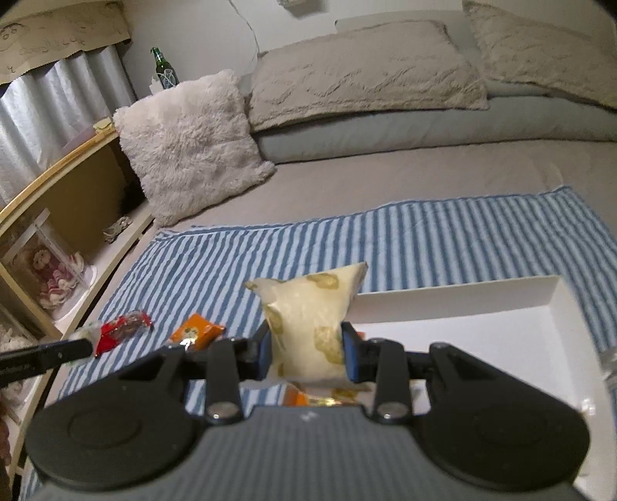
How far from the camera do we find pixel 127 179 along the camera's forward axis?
0.93 m

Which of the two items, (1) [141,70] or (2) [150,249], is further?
(1) [141,70]

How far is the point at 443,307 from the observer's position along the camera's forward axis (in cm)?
31.6

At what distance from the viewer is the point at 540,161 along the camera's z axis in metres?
0.53

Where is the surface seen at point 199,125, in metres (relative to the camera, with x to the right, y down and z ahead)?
(-0.283, -0.356, 0.642)

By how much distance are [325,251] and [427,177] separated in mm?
331

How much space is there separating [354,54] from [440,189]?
0.52m

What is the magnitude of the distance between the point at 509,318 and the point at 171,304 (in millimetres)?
530

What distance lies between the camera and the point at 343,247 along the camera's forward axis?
471 millimetres

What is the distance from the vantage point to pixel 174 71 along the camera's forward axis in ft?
3.23

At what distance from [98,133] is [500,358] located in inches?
37.85

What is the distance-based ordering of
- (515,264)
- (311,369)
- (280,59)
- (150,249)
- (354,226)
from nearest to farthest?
(311,369) → (515,264) → (354,226) → (150,249) → (280,59)

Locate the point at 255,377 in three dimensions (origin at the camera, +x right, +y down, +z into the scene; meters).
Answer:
(-0.019, 0.041, 0.095)

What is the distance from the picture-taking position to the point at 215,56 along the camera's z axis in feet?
3.08

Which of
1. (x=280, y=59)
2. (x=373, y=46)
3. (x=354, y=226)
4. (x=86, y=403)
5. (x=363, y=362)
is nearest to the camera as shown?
(x=86, y=403)

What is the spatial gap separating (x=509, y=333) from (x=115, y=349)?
1.963ft

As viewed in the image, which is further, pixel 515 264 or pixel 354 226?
pixel 354 226

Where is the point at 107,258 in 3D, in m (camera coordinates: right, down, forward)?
(-0.539, -0.012, 0.628)

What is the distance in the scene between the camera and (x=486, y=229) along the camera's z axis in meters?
0.41

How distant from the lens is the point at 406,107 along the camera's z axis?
0.69 metres

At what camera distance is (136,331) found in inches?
16.86

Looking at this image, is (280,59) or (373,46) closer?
(373,46)

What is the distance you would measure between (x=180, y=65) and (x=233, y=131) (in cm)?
69.3
